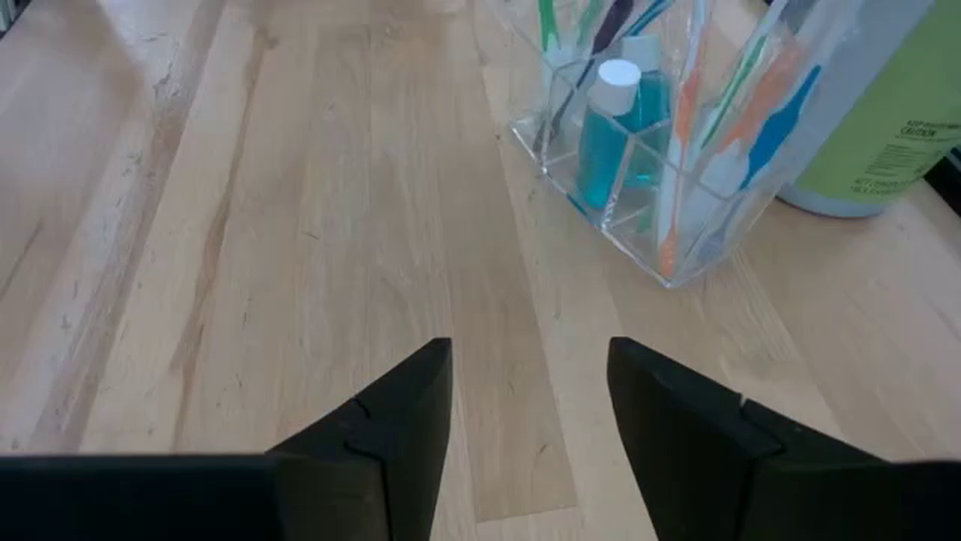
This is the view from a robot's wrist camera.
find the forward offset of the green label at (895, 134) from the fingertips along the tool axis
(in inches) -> 7.1 inches
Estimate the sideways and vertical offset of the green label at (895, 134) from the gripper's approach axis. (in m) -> right: 0.216 metres / up: 0.034 metres
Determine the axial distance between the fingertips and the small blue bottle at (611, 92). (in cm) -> 17.9 centimetres
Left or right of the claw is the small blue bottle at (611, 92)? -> right
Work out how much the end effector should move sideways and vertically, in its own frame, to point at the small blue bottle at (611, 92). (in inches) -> right: 2.2 inches / up: 2.2 inches
